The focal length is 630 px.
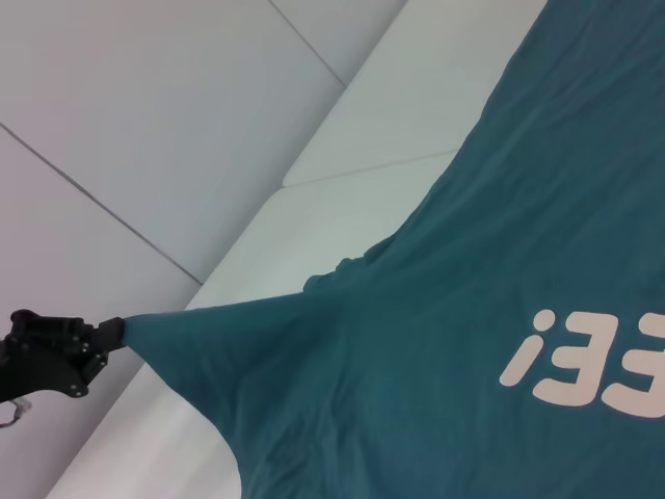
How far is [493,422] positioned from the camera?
1.128 feet

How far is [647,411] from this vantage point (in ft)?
0.939

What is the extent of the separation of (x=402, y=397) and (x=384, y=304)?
9.8 centimetres

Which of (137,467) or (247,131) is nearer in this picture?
(137,467)

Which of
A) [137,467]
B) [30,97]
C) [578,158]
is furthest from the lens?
[30,97]

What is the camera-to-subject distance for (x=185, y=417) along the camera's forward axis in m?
0.631

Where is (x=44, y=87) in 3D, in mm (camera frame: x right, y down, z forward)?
(-356, -199, 770)

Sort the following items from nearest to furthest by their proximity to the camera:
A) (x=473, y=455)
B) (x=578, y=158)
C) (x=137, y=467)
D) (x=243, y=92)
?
(x=473, y=455)
(x=578, y=158)
(x=137, y=467)
(x=243, y=92)

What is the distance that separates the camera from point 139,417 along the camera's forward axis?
0.717 m

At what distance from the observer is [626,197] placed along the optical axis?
1.259 feet

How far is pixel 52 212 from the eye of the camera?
0.782 meters

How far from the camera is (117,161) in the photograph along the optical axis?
824 millimetres

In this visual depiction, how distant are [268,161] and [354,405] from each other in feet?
1.888

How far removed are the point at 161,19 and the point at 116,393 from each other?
0.499m

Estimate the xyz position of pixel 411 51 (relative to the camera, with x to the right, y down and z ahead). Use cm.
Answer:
(10.0, -27.4, 86.2)

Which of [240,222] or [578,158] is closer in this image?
[578,158]

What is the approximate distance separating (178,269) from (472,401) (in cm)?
60.6

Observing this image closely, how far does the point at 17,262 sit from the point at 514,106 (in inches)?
23.48

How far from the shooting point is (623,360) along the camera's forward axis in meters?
0.312

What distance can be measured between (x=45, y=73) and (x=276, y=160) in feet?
1.074

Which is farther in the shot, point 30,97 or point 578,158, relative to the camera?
point 30,97

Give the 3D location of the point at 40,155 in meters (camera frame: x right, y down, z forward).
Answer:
(-0.361, -0.117, 0.769)

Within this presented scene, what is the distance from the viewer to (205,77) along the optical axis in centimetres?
88.3
